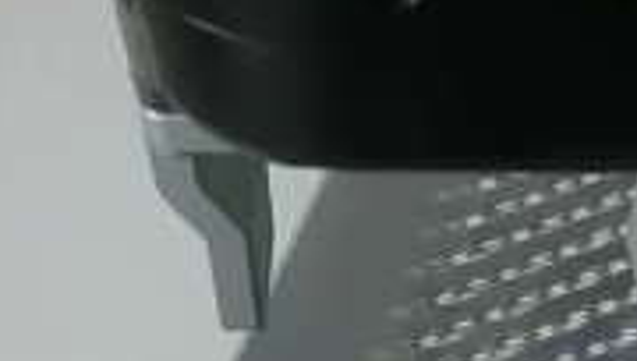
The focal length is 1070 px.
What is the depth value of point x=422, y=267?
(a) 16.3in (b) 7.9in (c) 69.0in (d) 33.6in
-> a
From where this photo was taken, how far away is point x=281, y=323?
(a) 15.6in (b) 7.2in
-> a
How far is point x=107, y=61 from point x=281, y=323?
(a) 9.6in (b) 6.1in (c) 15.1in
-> b
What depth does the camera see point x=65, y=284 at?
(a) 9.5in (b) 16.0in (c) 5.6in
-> b
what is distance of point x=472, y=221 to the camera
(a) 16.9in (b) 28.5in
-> a
